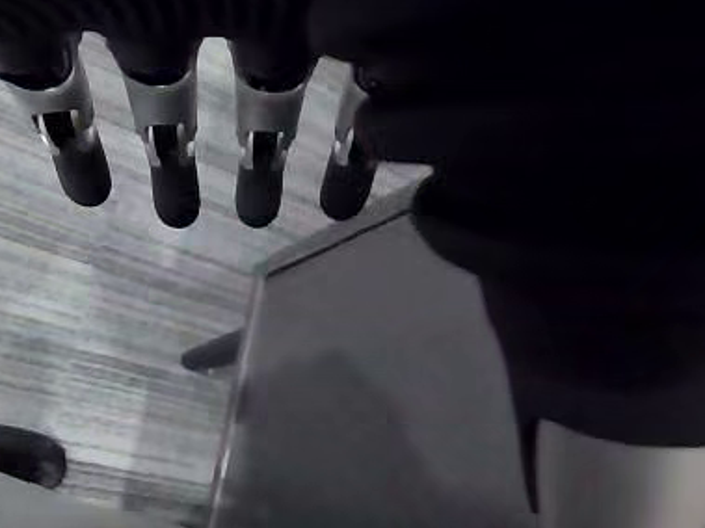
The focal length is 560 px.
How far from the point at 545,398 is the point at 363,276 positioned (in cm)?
23.2

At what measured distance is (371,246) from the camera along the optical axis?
30.6 centimetres

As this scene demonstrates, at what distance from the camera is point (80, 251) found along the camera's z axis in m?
0.556

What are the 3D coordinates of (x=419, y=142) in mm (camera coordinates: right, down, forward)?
(7, -14, 65)

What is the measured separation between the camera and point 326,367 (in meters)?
0.310

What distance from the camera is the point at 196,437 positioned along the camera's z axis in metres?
0.594

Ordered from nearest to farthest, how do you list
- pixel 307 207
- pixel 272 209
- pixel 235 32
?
pixel 235 32
pixel 272 209
pixel 307 207

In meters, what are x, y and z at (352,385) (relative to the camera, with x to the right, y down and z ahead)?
(0.000, 0.062, 0.283)

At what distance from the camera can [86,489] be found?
529 mm

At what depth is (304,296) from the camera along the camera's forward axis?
35.3cm

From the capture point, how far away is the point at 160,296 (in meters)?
0.592

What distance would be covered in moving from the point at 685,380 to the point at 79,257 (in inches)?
23.06

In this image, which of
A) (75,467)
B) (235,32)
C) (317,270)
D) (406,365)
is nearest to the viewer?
(235,32)

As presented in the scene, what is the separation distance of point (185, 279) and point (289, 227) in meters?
0.147

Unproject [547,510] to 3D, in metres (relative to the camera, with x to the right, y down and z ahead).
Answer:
(0.027, 0.034, 0.080)

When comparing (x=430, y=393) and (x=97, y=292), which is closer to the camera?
(x=430, y=393)

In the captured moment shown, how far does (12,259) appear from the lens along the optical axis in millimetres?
525

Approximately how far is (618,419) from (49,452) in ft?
1.837

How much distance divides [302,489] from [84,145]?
217mm

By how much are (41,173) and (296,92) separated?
1.669 ft

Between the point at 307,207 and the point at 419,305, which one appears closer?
the point at 419,305

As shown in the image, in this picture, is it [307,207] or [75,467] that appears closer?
[75,467]

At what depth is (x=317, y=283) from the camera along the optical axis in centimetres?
34.4
